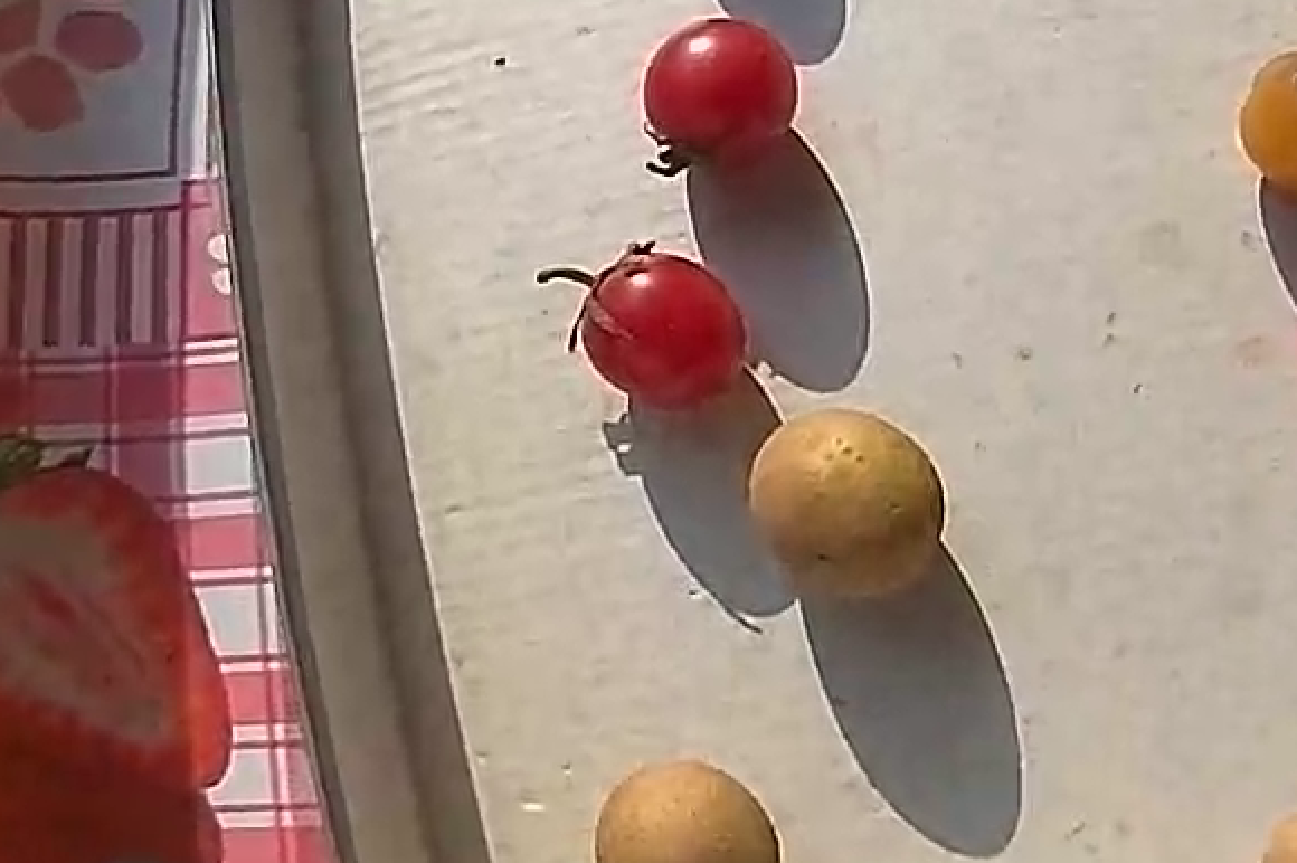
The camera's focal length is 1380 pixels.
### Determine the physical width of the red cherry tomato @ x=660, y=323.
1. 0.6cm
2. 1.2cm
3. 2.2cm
3.

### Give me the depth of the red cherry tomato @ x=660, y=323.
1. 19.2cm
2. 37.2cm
1.

